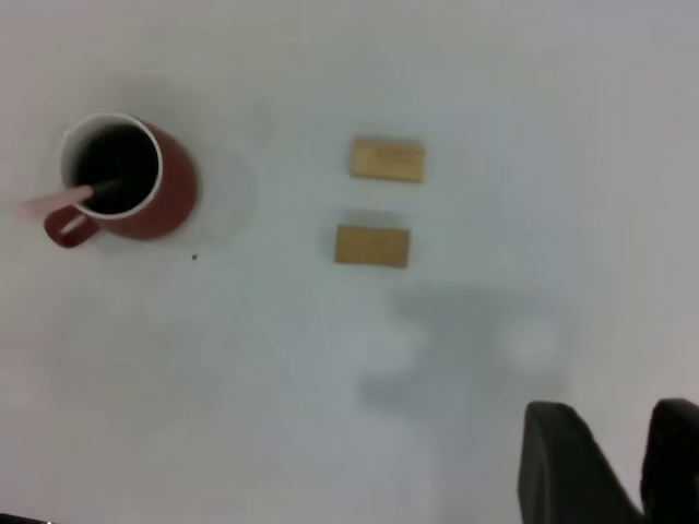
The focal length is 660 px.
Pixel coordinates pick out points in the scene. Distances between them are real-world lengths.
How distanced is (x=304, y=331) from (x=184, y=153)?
18.1cm

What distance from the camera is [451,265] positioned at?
22.56 inches

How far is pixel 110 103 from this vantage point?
1.943 feet

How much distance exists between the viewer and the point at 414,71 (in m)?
0.584

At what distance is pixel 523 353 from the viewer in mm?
566

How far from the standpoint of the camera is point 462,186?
577mm

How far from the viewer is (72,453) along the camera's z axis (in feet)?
1.880

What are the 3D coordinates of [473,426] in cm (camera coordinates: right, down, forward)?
(10.9, 13.4, 56.3)

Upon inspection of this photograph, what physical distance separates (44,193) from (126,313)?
5.09 inches

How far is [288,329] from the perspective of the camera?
22.60 inches

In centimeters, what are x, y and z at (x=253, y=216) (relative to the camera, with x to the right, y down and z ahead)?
(-7.9, -4.5, 58.2)

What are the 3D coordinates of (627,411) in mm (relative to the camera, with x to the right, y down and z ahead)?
(237, 120, 560)

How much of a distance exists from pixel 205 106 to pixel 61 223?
15.8 cm

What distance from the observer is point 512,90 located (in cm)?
58.0

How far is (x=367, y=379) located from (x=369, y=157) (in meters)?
0.191

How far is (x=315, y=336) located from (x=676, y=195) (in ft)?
1.084

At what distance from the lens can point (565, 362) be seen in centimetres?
56.4

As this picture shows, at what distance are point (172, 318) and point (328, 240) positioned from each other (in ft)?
0.497
